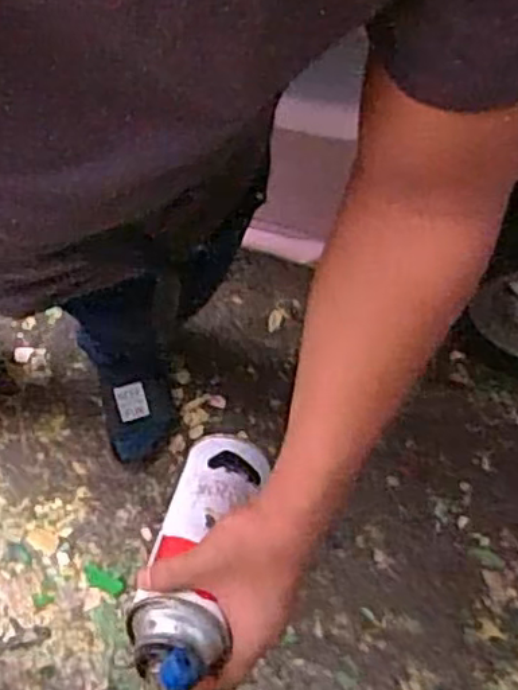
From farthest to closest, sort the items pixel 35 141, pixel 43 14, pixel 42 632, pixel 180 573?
pixel 42 632 → pixel 180 573 → pixel 35 141 → pixel 43 14

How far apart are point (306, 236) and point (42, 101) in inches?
29.15

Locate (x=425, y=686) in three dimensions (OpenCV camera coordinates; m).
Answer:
(0.230, 0.476, 1.219)

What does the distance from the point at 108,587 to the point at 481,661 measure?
536mm

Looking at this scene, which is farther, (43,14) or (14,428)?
(14,428)

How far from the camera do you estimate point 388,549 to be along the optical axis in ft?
4.170

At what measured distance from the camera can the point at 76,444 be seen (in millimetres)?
1281

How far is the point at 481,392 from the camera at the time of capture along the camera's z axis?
1.325 meters

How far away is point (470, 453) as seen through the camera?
131.1cm

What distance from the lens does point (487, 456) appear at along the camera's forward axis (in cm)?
130.6

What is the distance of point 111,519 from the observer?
1.257 meters

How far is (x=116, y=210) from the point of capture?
395mm

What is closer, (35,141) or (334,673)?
(35,141)

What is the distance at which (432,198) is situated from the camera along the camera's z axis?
1.366ft

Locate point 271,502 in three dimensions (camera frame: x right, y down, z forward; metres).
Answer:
(0.007, 0.095, 0.514)

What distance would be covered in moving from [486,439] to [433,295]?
3.000ft

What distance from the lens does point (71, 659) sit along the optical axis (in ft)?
3.960

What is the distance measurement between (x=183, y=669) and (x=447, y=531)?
894 millimetres

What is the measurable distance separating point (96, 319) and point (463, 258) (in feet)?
2.818

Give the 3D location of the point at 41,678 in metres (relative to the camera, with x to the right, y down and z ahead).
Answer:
(-0.316, 0.482, 1.210)

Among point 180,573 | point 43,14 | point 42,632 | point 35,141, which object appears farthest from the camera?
point 42,632

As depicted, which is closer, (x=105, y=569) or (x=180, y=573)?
(x=180, y=573)

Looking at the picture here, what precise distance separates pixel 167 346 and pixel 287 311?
0.209 meters
